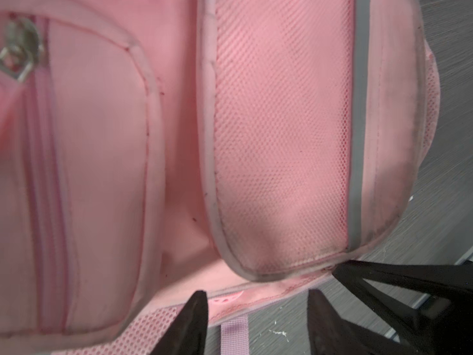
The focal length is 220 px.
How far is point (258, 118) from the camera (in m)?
0.090
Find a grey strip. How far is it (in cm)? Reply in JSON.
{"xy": [362, 54], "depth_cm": 11.1}
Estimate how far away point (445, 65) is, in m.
0.323
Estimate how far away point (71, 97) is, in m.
0.066
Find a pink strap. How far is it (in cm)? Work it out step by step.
Pixel: (235, 338)
Opposite edges: (220, 348), (249, 348)
Size in pixels = 249 − 220 = 29 px
Real size ≈ 2.9 cm
Depth = focal length × real size ÷ size in pixels = 220 × 2.9 ÷ 29 = 22.0 cm
